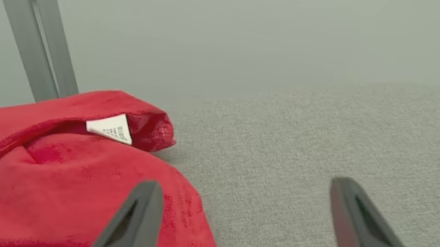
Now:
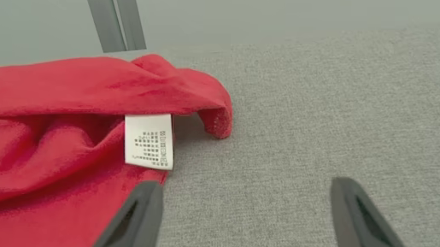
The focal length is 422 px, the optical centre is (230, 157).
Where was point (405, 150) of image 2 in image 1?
[300, 216]
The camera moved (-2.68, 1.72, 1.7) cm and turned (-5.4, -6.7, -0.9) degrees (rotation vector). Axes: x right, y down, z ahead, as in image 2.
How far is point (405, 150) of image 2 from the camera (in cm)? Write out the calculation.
In image 1: (300, 216)
Lens distortion: small
Corrected for the turn = (300, 216) rotated by (5.4, 6.7, 0.9) degrees = (350, 178)
Disparity in x = 350 - 405 = -55 px
Pixels from centre = 350 - 230 = 120 px
Depth = (focal length * move right - pixels from centre * move ahead) / disparity = (422 * (-2.68) - 120 * 1.7) / (-55) = (-1130.96 - 204) / (-55) = -1334.96 / (-55) = 24.3 cm
